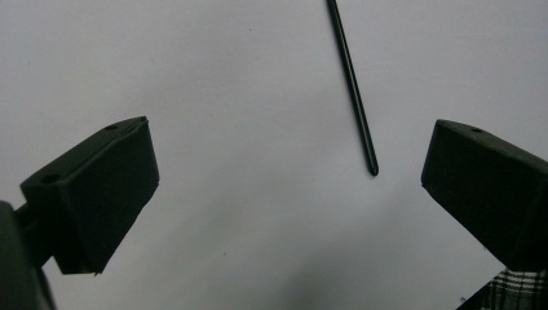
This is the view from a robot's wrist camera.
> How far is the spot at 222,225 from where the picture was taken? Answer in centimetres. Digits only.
15.9
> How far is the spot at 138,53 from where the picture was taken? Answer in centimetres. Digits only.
17.6
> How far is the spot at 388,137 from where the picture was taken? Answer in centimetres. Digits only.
16.7
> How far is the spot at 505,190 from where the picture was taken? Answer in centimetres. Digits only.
6.6
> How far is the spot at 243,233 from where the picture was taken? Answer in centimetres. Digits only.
15.9
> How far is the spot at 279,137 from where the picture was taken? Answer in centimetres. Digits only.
16.7
